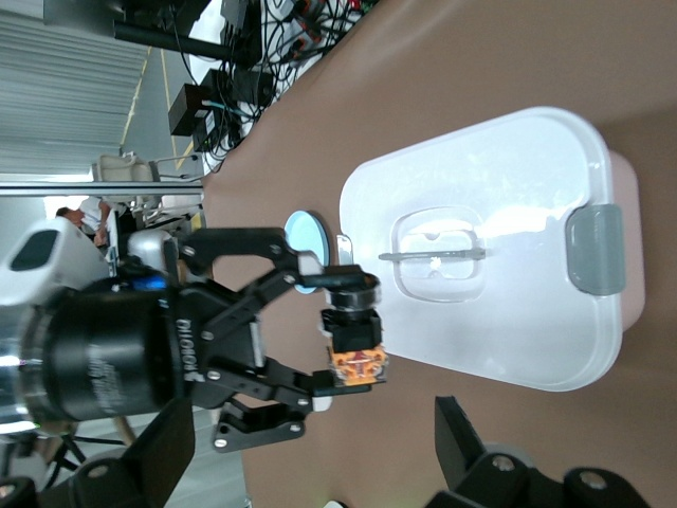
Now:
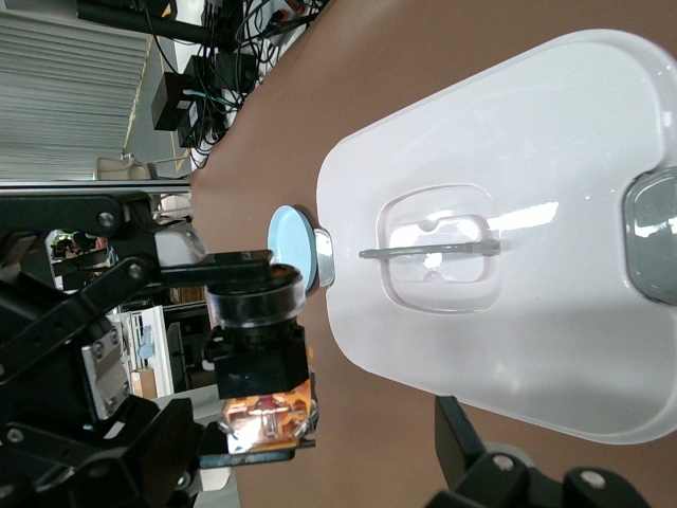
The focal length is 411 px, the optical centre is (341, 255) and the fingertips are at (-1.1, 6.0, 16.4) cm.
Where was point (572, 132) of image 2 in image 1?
[535, 177]
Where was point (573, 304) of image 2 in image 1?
[534, 295]
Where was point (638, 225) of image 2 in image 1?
[575, 242]
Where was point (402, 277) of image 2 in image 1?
[410, 275]
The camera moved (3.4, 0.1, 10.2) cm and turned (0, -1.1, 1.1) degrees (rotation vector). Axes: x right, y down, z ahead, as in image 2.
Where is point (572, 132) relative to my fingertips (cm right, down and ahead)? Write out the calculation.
Same point in image 1: (535, 177)
Lens distortion: small
With the camera's turn undone = (535, 177) rotated by (0, 1.1, -1.1) degrees = (543, 172)
Shift in y = 172 - 132 = 40 px
Pixels from centre = 172 - 255 = -83 px
Depth = (focal length * move down - pixels from centre * move ahead) / shift = (411 * 0.1 - (-83) * 10.2) / 40 = (41.1 - (-846.6)) / 40 = 887.7 / 40 = 22.2 cm
Right of the camera ~ 12.7 cm
Down from the camera ~ -6.7 cm
From the fingertips = (right, down, depth) - fingertips = (12.7, -6.7, 22.2) - (-1.1, 6.0, 16.4) = (13.8, -12.7, 5.8) cm
Is that point where the fingertips would close? no
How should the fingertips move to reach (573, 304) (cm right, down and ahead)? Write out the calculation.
Same point in image 1: (534, 295)
Lens distortion: small
With the camera's turn undone = (534, 295) rotated by (0, 1.1, -1.1) degrees = (544, 292)
Shift in x = 544 - 573 = -29 px
Pixels from centre = 544 - 341 = 203 px
Depth = (focal length * move right - pixels from centre * move ahead) / shift = (411 * 3.4 - 203 * 10.2) / (-29) = (1397.4 - 2070.6) / (-29) = -673.2 / (-29) = 23.2 cm
Right of the camera ~ 13.3 cm
Down from the camera ~ 2.8 cm
From the fingertips = (right, down, depth) - fingertips = (13.3, 2.8, 23.2) - (-1.1, 6.0, 16.4) = (14.4, -3.2, 6.8) cm
Is that point where the fingertips would close? no
